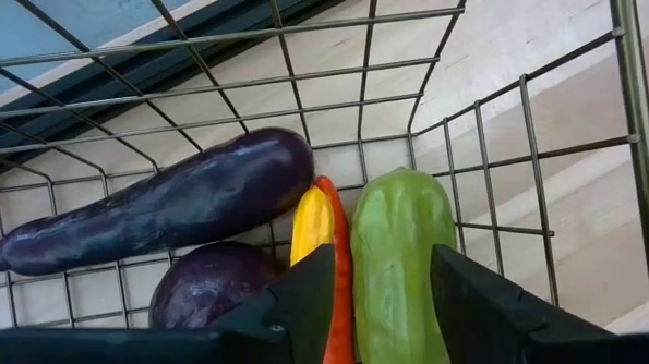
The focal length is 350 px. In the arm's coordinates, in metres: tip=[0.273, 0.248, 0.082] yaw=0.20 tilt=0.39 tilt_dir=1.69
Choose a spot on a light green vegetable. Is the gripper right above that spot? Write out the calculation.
Light green vegetable: at (398, 245)
Spot straight below the gripper: (371, 247)
Offset right in the picture ≈ 0.012 m
Offset up in the picture ≈ 0.002 m
Picture right, in the arm's axes = (cos(yaw), sin(yaw)) = (cos(0.20), sin(0.20)) = (0.980, 0.199)
Picture up, in the arm's axes = (-sin(yaw), cos(yaw)) = (-0.199, 0.980)
Move = offset right × picture right + offset up × picture up = 0.012 × (0.980, 0.199) + 0.002 × (-0.199, 0.980) = (0.011, 0.004) m
Target = tip + move = (0.273, 0.248) + (0.011, 0.004) = (0.284, 0.252) m
Distance to move = √(0.011² + 0.004²) = 0.012 m
Lined up (within 0.02 m)? 0.012 < 0.02, so yes
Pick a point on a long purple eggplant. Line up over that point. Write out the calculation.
Long purple eggplant: at (164, 202)
Spot straight below the gripper: (371, 247)
Offset right in the picture ≈ -0.094 m
Offset up in the picture ≈ 0.021 m
Picture right, in the arm's axes = (cos(yaw), sin(yaw)) = (cos(0.20), sin(0.20)) = (0.980, 0.199)
Picture up, in the arm's axes = (-sin(yaw), cos(yaw)) = (-0.199, 0.980)
Move = offset right × picture right + offset up × picture up = -0.094 × (0.980, 0.199) + 0.021 × (-0.199, 0.980) = (-0.096, 0.002) m
Target = tip + move = (0.273, 0.248) + (-0.096, 0.002) = (0.177, 0.250) m
Distance to move = √((-0.096)² + 0.002²) = 0.096 m
Already lined up (within 0.02 m)? 0.096 ≥ 0.02, so no
